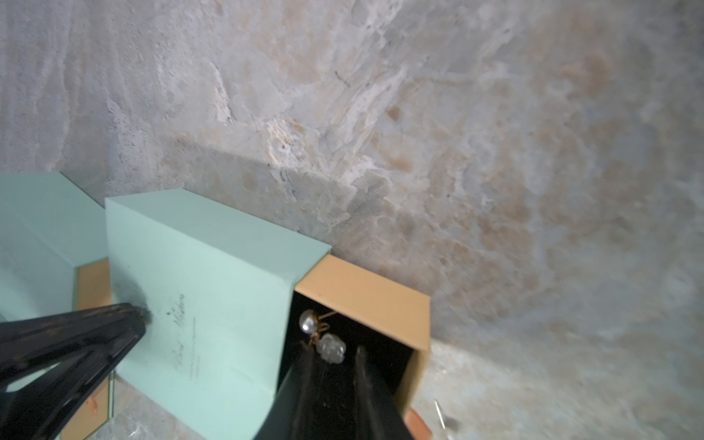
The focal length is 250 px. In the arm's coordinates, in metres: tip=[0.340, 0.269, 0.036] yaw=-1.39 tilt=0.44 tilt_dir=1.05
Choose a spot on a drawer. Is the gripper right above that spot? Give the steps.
Drawer: at (366, 293)
Going straight down, the gripper lands at: (338, 361)
Gap right in the image ≈ 0.010 m
Gap up in the image ≈ 0.028 m
Image right, in the arm's axes = (cos(yaw), sin(yaw)) = (cos(-1.39), sin(-1.39)) = (0.180, -0.984)
Image up, in the arm's axes = (-sin(yaw), cos(yaw)) = (0.984, 0.180)
Move = gap right × image right + gap up × image up = 0.010 × (0.180, -0.984) + 0.028 × (0.984, 0.180) = (0.029, -0.005) m
Goal = tip + move = (0.340, 0.269) + (0.029, -0.005) = (0.369, 0.264) m
Distance to move = √(0.029² + (-0.005)²) = 0.029 m
Lined up (within 0.02 m)? 0.029 ≥ 0.02, so no
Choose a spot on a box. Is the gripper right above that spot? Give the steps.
Box: at (198, 281)
Going straight down, the gripper lands at: (338, 361)
Gap right in the image ≈ -0.052 m
Gap up in the image ≈ 0.029 m
Image right, in the arm's axes = (cos(yaw), sin(yaw)) = (cos(-1.39), sin(-1.39)) = (0.180, -0.984)
Image up, in the arm's axes = (-sin(yaw), cos(yaw)) = (0.984, 0.180)
Move = gap right × image right + gap up × image up = -0.052 × (0.180, -0.984) + 0.029 × (0.984, 0.180) = (0.019, 0.056) m
Goal = tip + move = (0.340, 0.269) + (0.019, 0.056) = (0.359, 0.325) m
Distance to move = √(0.019² + 0.056²) = 0.059 m
Lined up (within 0.02 m)? 0.059 ≥ 0.02, so no
